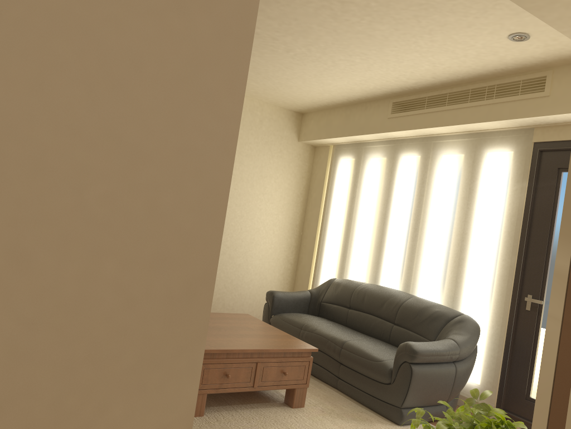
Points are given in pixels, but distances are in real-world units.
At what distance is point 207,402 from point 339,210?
3.36m

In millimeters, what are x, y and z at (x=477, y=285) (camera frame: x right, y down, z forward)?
(1787, 661, 4601)

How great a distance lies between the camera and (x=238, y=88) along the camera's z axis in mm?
595

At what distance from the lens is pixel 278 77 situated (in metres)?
5.43

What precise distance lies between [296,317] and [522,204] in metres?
2.48

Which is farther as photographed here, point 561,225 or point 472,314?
point 472,314

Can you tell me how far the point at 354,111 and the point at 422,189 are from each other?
4.48 ft

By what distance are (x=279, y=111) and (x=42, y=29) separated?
6.42 m

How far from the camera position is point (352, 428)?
12.0 ft

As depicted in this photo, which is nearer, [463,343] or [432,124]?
[463,343]

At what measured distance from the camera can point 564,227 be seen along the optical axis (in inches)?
47.0

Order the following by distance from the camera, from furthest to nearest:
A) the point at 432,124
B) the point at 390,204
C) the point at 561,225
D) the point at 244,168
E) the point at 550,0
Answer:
1. the point at 244,168
2. the point at 390,204
3. the point at 432,124
4. the point at 550,0
5. the point at 561,225

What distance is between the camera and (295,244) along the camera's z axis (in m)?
7.08

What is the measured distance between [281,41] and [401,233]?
246 centimetres

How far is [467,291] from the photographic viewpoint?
4.68 meters

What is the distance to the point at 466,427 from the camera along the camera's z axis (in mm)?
1674

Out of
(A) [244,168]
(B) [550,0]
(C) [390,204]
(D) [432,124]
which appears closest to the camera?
(B) [550,0]

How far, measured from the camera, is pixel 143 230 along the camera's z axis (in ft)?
1.79

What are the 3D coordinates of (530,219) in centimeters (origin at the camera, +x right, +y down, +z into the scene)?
(212, 5, 429)

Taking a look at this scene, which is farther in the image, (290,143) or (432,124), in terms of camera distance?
(290,143)

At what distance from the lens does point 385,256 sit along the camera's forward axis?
5648 mm

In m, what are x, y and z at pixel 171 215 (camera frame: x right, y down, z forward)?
(-0.13, 0.00, 0.56)

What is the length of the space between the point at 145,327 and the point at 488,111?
448cm
